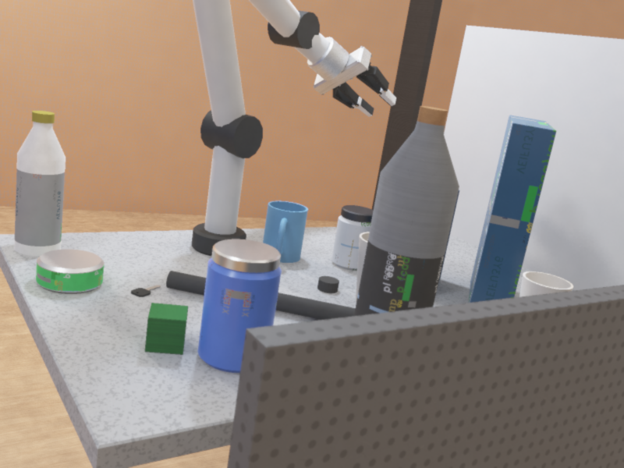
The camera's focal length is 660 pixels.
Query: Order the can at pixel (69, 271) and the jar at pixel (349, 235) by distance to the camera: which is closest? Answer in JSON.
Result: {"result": "can"}
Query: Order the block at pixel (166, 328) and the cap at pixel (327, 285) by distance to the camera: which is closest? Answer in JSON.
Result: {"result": "block"}
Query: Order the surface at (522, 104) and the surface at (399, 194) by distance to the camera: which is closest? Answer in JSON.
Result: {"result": "surface at (399, 194)"}
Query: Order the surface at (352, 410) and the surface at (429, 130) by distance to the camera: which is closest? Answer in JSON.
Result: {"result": "surface at (352, 410)"}
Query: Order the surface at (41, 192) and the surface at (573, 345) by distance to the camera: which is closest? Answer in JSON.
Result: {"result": "surface at (573, 345)"}
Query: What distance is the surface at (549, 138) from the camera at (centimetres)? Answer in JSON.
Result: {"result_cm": 91.4}
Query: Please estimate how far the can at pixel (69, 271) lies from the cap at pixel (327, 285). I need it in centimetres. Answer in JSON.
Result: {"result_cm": 37.0}
